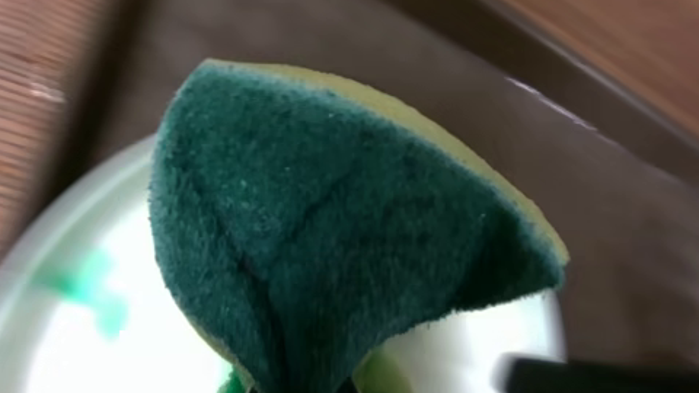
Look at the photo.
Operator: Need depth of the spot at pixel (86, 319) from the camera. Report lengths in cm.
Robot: About 12.4 cm.
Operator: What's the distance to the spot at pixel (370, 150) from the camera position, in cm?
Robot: The camera is 8.0 cm from the spot at pixel (370, 150).
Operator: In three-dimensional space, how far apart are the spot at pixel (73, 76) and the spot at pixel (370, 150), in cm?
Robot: approx 9.8 cm
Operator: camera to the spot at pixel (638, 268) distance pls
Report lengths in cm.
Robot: 23.1 cm from the camera.
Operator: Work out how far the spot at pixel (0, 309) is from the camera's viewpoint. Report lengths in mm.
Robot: 116 mm or so.
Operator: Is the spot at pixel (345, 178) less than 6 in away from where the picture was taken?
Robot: Yes.
